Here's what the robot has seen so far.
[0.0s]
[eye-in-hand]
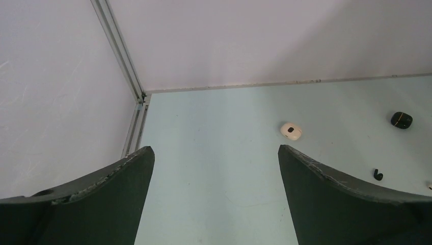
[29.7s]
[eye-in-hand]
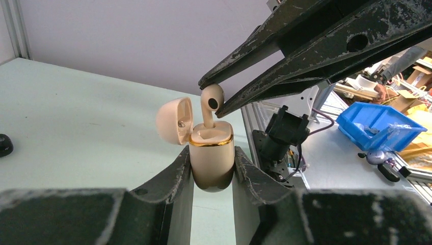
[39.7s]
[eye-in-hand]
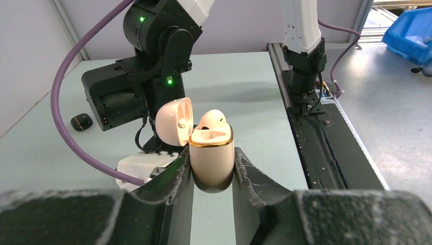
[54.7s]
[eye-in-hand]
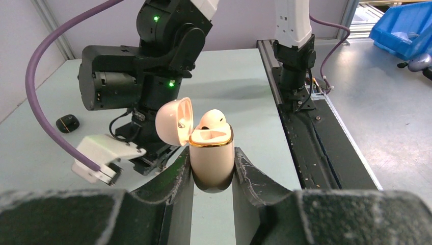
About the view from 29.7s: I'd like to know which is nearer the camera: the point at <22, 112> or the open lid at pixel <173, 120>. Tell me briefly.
Pretty sure it's the open lid at pixel <173, 120>.
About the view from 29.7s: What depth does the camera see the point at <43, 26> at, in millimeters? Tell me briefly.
657 millimetres, roughly.
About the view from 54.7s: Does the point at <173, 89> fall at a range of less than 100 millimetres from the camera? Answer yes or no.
no
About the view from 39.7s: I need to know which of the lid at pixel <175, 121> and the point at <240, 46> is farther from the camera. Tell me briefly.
It's the point at <240, 46>.
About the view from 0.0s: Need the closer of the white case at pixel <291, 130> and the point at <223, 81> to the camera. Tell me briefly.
Closer: the white case at pixel <291, 130>
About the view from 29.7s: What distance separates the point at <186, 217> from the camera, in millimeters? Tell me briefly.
95 millimetres from the camera.
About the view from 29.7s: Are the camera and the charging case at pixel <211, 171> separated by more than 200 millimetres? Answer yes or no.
no
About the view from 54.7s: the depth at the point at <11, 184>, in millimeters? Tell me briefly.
421 millimetres or so.
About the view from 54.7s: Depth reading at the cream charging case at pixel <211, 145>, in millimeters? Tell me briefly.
It's 101 millimetres away.
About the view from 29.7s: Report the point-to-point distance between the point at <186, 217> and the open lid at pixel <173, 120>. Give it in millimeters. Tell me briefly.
That's roughly 43 millimetres.
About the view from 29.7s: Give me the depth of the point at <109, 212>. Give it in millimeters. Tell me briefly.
Roughly 35 millimetres.
